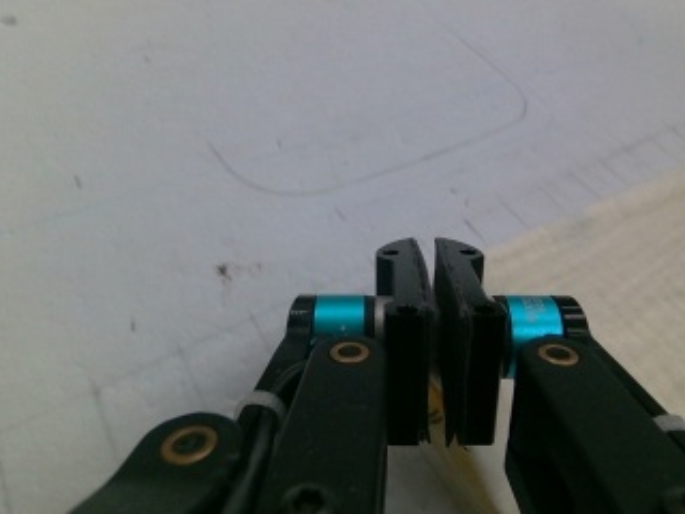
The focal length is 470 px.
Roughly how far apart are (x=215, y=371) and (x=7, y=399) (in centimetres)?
4.5

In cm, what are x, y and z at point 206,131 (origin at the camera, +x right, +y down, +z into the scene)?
(-4.9, -4.5, 17.3)

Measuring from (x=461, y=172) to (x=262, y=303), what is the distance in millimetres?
92

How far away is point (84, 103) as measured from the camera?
17.4cm

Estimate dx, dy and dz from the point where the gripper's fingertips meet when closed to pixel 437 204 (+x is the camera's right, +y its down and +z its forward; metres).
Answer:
(0.015, -0.026, 0.051)

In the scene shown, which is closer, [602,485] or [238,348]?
[602,485]

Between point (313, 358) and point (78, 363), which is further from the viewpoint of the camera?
point (78, 363)

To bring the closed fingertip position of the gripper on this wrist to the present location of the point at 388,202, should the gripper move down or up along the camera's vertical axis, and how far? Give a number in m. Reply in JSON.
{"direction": "up", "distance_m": 0.026}

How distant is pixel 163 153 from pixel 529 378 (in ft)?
0.465

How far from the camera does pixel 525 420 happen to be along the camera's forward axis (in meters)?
0.069

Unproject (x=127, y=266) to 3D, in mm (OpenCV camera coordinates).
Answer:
(-60, 3, 135)

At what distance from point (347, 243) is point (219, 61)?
10.8 cm

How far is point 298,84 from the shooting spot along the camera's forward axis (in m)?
0.197

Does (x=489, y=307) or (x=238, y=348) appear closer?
(x=489, y=307)

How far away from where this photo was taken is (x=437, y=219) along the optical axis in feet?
0.522

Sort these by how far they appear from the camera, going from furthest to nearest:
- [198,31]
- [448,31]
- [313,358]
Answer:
[448,31] → [198,31] → [313,358]

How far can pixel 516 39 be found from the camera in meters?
0.248

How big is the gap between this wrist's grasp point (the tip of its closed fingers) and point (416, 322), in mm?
35

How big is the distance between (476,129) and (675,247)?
9.0cm

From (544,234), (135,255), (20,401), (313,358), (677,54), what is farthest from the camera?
(677,54)

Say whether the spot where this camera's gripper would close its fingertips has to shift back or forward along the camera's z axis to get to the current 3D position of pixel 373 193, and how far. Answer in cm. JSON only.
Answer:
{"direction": "forward", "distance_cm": 5.0}

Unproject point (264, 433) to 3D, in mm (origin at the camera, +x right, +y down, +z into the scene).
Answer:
(-10, 23, 63)

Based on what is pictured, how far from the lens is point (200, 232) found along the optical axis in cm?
14.5

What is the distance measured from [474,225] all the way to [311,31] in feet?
0.436

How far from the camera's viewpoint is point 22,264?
0.132 m

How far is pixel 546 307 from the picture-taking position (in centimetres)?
8.1

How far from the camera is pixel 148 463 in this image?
54mm
